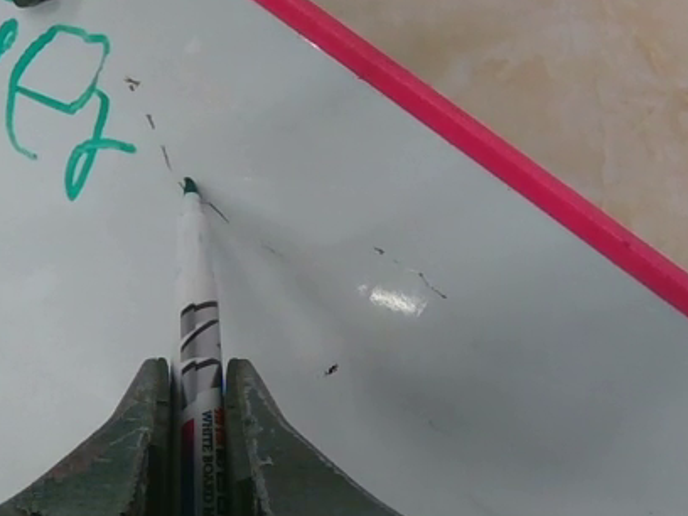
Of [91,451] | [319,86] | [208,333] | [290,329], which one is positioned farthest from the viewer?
[290,329]

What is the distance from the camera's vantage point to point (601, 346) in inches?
6.53

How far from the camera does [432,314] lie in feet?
0.57

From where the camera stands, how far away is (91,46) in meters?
0.17

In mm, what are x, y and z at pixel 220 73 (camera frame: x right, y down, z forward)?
(-29, -43, 167)

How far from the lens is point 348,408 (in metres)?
0.19

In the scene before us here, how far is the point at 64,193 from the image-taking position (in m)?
0.20

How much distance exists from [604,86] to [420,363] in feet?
0.97

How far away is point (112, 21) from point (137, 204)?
47 millimetres

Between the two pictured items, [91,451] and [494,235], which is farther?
[494,235]

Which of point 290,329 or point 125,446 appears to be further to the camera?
point 290,329

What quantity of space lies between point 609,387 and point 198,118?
111mm

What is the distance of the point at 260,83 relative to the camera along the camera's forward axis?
166 millimetres

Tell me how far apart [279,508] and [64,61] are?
0.474ft

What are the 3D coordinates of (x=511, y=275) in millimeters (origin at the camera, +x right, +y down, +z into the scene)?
(35, 4, 166)

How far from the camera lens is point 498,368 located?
175 millimetres

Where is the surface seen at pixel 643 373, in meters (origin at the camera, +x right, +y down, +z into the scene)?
(0.062, 0.025, 0.165)

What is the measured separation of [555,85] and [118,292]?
0.979 ft

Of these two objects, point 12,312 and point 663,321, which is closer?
point 663,321

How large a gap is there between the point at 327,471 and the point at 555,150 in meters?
0.35

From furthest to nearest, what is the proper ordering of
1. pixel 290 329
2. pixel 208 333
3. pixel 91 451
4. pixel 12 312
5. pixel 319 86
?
pixel 12 312, pixel 290 329, pixel 319 86, pixel 208 333, pixel 91 451

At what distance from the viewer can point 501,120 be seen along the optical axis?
0.41 metres

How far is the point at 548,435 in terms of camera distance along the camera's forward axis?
7.01 inches
